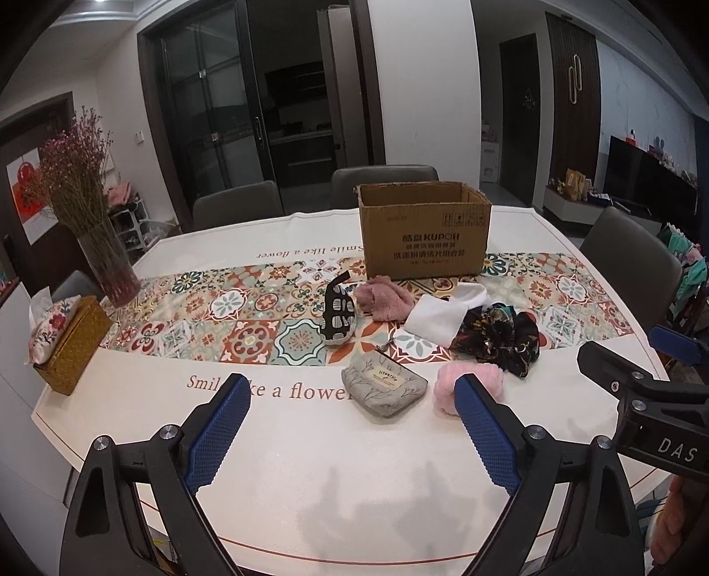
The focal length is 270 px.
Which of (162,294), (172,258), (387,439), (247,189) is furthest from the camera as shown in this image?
(247,189)

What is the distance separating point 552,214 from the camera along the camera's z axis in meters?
2.02

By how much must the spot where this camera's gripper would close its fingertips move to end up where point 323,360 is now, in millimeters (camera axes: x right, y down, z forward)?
(-41, 51, 259)

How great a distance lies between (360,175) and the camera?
0.84m

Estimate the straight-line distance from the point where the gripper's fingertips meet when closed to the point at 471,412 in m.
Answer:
0.06

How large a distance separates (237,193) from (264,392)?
0.78 metres

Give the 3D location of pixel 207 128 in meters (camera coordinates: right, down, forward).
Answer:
(-0.974, -1.172, 1.380)

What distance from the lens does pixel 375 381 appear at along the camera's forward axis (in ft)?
1.09

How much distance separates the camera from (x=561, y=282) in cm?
45.4

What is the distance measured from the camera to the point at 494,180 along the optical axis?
316.1 cm

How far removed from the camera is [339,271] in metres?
0.56

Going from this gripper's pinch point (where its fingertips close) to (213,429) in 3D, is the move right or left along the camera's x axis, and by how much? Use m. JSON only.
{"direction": "left", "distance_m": 0.045}

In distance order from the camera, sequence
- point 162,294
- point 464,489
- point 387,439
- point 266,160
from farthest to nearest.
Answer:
point 266,160, point 162,294, point 387,439, point 464,489

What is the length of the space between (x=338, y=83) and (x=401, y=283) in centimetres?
156.8

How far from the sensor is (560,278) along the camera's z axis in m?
0.47

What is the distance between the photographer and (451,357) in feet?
1.20

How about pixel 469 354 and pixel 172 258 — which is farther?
pixel 172 258

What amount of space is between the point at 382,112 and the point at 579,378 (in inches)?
59.62

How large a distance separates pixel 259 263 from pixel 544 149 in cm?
289.5

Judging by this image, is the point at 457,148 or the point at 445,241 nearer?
the point at 445,241

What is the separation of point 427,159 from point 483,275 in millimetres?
1213

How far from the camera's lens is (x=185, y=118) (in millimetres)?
1312

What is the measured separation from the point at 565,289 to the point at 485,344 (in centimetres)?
28.4

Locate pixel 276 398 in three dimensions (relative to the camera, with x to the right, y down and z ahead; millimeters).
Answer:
(-102, 132, 345)

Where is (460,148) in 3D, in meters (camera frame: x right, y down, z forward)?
(0.642, -0.902, 1.330)

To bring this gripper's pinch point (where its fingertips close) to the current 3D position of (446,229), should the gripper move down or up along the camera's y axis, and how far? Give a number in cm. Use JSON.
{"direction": "up", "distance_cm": 15.8}

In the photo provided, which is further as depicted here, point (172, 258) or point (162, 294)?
point (172, 258)
